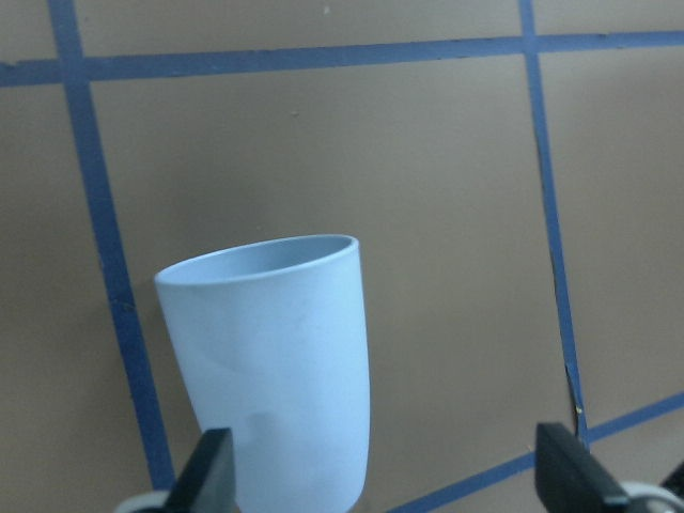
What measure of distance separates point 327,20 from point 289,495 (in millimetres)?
210

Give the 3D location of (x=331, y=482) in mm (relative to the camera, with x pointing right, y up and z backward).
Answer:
(-4, -82, -181)

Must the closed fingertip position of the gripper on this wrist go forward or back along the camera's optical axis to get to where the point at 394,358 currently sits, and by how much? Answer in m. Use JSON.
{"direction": "forward", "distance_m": 0.099}

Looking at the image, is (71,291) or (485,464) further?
(485,464)

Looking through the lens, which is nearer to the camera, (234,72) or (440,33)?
(234,72)

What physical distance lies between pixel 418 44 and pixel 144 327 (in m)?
0.195

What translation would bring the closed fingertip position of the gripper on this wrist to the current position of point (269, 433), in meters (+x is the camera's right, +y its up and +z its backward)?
(-0.036, 0.000, -0.004)

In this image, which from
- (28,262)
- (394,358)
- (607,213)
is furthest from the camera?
(607,213)

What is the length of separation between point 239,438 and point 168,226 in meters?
0.100

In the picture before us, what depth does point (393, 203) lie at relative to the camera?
0.258 meters

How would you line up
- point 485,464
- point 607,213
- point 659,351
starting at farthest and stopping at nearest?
point 659,351, point 607,213, point 485,464

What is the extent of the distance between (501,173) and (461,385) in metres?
0.122

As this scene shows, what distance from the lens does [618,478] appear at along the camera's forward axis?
1.066 ft

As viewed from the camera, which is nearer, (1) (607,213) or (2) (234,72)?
(2) (234,72)

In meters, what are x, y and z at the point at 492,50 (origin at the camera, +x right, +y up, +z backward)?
(0.084, 0.117, -0.279)

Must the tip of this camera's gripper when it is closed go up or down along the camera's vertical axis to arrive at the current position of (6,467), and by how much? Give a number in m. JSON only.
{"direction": "down", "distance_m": 0.025}

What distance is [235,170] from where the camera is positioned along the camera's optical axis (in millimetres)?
226

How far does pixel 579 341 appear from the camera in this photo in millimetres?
309

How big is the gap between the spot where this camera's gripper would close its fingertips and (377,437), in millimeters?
103

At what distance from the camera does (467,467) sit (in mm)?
279

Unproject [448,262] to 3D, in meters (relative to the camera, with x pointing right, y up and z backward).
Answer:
(0.057, -0.002, -0.271)

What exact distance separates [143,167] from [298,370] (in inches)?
4.51

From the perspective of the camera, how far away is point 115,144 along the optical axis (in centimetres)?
20.7

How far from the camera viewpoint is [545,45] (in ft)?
0.962

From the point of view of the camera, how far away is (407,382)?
0.263m

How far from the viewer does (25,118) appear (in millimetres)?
195

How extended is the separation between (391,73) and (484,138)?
0.065 meters
